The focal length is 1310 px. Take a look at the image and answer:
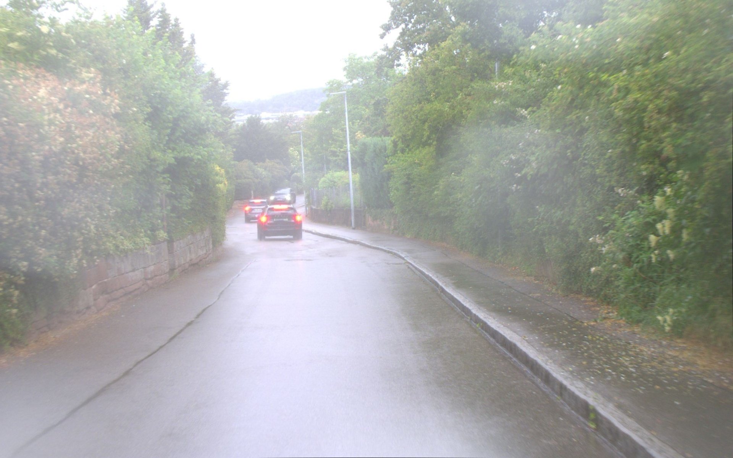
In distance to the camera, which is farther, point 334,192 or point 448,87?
point 334,192

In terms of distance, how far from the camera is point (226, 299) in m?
22.6

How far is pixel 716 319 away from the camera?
36.9 feet

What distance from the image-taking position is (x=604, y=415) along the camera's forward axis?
895 cm

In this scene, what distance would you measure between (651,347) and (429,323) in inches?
231

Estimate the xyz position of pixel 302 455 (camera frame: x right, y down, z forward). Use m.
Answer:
(-0.40, 1.49, 8.47)

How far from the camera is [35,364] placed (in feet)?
44.2

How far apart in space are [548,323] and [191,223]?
1452 centimetres

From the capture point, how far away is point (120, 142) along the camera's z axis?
52.9ft

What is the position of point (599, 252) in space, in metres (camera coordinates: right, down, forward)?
(3.08, 0.37, 17.16)

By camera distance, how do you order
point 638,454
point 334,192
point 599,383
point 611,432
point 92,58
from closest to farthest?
point 638,454 → point 611,432 → point 599,383 → point 92,58 → point 334,192

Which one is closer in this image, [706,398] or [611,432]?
[611,432]

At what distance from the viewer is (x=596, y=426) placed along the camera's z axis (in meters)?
9.15

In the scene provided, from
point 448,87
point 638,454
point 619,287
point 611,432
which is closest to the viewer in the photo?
point 638,454

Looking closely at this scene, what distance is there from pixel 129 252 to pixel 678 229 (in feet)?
36.1

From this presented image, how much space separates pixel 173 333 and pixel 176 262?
27.8 ft

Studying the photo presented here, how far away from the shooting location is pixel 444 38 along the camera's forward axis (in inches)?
1364

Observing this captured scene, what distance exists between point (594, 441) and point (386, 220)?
143ft

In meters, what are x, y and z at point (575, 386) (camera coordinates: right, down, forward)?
(1.69, 1.28, 10.44)

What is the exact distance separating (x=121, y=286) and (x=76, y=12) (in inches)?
162

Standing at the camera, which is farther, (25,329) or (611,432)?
(25,329)

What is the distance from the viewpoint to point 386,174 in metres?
49.2

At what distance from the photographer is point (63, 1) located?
1618cm
